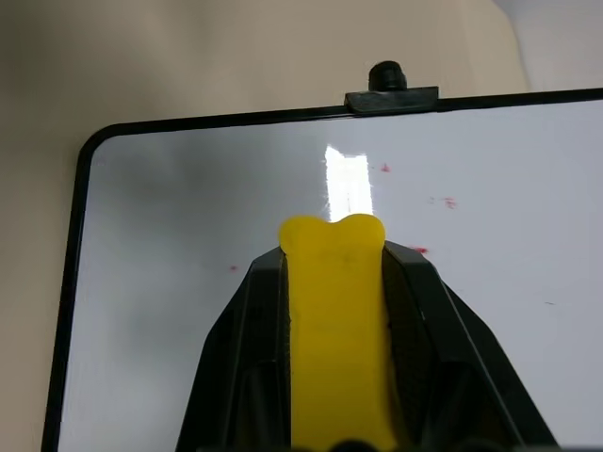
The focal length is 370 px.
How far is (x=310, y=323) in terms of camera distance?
3.31 inches

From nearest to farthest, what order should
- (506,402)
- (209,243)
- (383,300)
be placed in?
(506,402) → (383,300) → (209,243)

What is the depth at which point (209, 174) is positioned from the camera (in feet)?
0.409

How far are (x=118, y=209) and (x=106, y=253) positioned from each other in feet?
0.049

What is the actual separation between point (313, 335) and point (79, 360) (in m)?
0.076

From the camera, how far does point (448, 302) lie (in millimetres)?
69

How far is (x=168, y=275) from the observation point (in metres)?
0.116

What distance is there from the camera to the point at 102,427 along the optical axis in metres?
0.106

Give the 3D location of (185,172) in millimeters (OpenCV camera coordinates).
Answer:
(-37, -18, 125)

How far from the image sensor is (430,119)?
132mm

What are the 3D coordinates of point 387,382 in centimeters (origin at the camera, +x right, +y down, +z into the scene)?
(1.9, 3.3, 7.7)

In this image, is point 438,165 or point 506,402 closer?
point 506,402

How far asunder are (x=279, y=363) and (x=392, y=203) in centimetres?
7.8

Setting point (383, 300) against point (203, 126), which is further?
point (203, 126)

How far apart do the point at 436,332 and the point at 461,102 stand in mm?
101

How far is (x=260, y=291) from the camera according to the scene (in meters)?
0.076

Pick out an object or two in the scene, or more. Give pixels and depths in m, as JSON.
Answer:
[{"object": "yellow eraser", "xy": [334, 321], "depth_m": 0.085}]

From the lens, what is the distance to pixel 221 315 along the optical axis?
0.071 meters
